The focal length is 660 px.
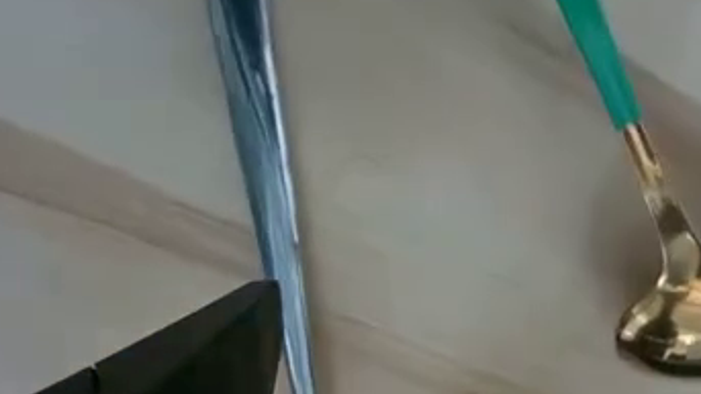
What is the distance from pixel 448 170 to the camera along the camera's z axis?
13.7 centimetres

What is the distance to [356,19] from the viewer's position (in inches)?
4.77

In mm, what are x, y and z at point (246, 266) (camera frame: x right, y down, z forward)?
(-24, 16, 161)

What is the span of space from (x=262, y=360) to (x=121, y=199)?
0.229 feet

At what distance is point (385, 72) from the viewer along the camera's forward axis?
0.126 metres

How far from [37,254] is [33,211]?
0.043 ft

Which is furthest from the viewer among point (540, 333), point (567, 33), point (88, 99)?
point (540, 333)

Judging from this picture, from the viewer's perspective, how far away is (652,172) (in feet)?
0.422

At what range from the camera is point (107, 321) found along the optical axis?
0.180 m

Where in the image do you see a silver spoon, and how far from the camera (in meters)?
(272, 227), 0.150 meters

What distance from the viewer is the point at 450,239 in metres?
0.148

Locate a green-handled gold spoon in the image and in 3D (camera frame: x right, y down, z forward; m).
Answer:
(610, 82), at (0.047, -0.021, 0.116)

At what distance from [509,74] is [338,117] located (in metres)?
0.035

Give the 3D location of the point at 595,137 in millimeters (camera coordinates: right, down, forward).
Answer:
(49, -12, 127)

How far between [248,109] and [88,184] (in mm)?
44

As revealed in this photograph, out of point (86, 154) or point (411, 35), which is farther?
point (86, 154)

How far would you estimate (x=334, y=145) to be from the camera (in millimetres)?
138

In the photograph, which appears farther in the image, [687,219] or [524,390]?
[524,390]

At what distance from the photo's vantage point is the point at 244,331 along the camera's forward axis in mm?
93
